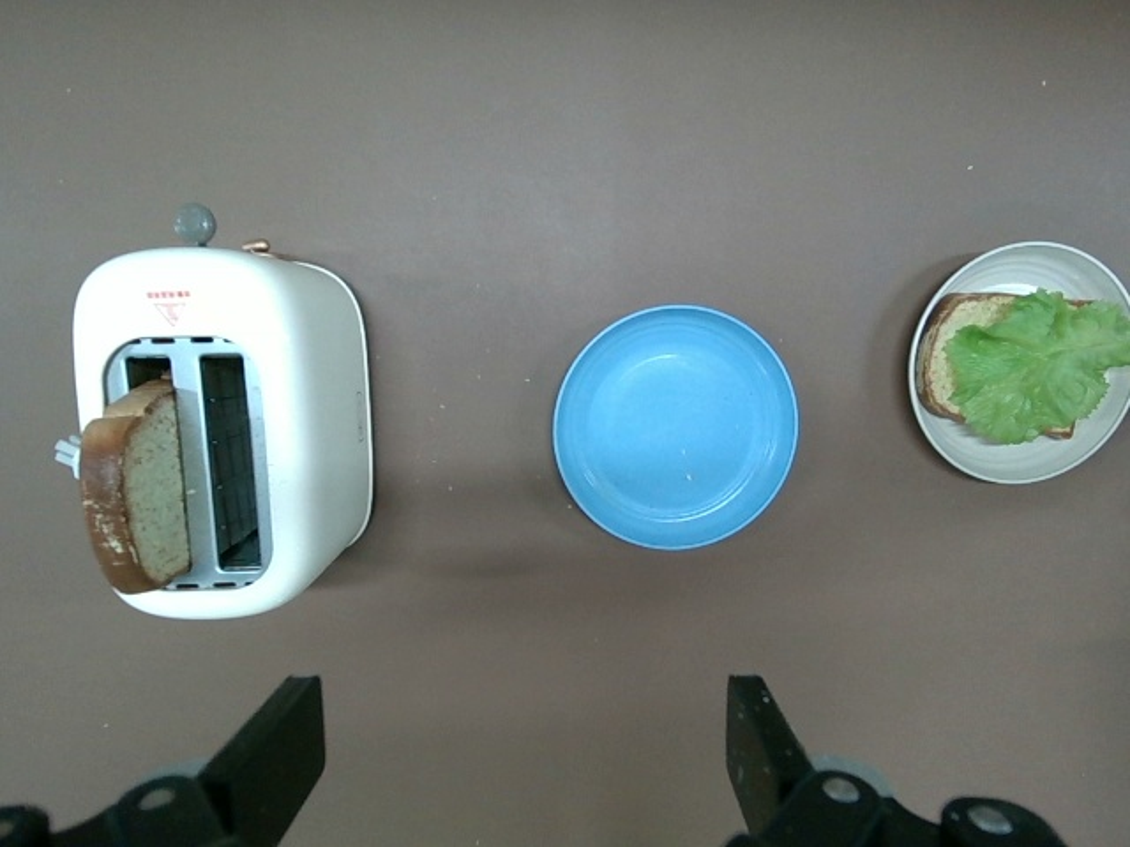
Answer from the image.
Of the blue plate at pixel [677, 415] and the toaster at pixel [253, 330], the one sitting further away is the blue plate.
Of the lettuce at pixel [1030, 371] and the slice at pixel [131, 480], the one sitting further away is the lettuce.
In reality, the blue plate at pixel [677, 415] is 19.7 cm wide.
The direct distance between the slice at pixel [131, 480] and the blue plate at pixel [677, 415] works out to 38.3 cm.
